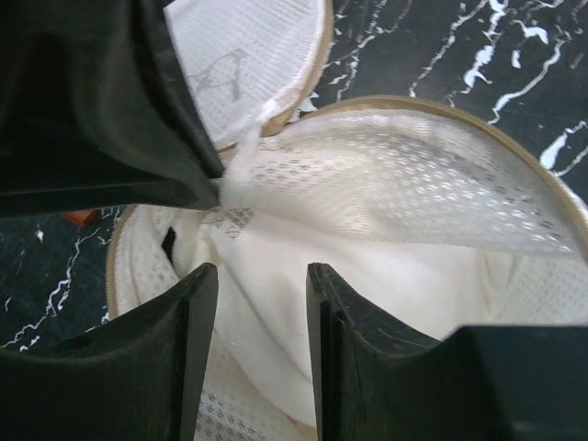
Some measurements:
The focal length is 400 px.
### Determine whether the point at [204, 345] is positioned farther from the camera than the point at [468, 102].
No

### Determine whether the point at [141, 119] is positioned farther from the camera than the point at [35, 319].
No

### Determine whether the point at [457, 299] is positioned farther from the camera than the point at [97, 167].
Yes

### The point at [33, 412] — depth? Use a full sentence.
Relative to the camera, the point at [33, 412] sits at a depth of 4.0 centimetres.

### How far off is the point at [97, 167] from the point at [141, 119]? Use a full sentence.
The point at [141, 119] and the point at [97, 167] sit about 3.4 centimetres from each other.

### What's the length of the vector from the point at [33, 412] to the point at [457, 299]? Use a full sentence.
The Euclidean distance from the point at [33, 412] to the point at [457, 299] measures 20.7 centimetres.

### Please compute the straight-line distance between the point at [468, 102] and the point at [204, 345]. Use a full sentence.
The actual distance between the point at [468, 102] and the point at [204, 345] is close to 22.3 centimetres.

